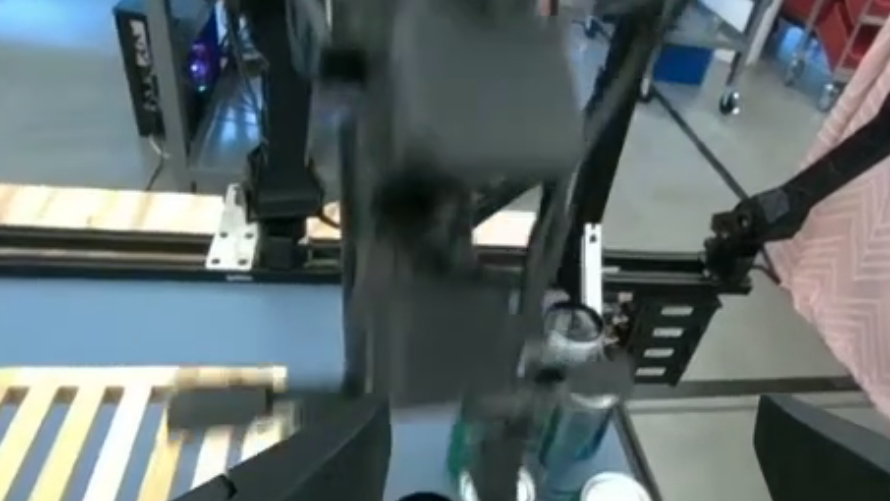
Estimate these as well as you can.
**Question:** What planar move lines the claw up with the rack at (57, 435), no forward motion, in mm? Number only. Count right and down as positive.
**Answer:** [-286, +143]

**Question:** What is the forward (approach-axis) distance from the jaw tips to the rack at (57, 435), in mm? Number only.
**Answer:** 232

